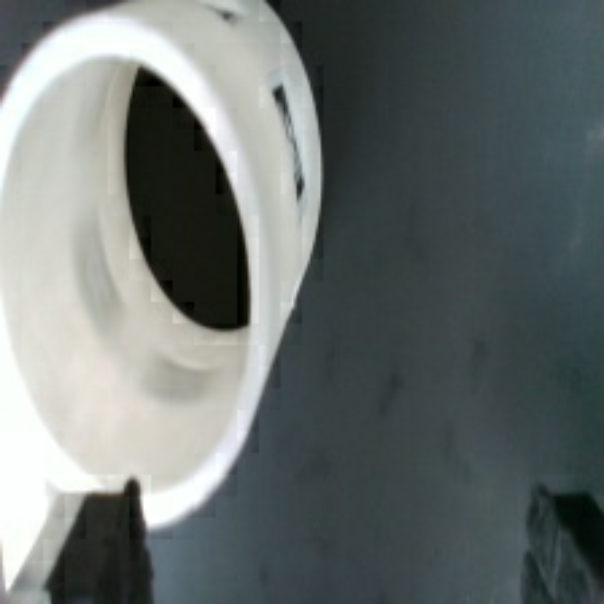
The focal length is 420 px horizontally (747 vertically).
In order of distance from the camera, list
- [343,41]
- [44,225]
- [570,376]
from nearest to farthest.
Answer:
[44,225], [343,41], [570,376]

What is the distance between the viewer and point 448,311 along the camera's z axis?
194 millimetres

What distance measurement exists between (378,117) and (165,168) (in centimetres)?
9.3

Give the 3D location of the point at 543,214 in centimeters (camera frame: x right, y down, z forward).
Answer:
(10.3, -2.0, 18.7)

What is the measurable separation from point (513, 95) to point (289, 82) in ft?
0.321

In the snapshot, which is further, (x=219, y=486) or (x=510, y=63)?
(x=219, y=486)

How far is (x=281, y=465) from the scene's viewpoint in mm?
208

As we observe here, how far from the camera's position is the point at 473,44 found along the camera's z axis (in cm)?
17.6

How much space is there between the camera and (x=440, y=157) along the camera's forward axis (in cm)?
18.4

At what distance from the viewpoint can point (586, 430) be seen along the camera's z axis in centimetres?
20.2

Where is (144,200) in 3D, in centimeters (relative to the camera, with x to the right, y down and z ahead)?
(-7.1, -2.4, 18.7)

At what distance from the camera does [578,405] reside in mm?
200

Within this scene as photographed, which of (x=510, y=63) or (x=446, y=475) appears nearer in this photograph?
(x=510, y=63)

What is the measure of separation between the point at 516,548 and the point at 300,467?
0.360ft

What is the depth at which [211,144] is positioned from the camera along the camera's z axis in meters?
0.183

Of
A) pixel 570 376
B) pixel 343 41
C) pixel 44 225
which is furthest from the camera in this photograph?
pixel 570 376

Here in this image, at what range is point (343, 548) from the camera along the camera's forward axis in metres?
0.214

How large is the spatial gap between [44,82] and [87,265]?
0.196 ft

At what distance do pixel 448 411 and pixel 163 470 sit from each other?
0.460 ft

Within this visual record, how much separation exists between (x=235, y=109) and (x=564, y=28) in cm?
15.3

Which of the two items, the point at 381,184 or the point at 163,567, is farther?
the point at 163,567

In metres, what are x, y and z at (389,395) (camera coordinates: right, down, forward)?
(0.039, 0.026, 0.201)

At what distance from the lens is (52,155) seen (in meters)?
0.107
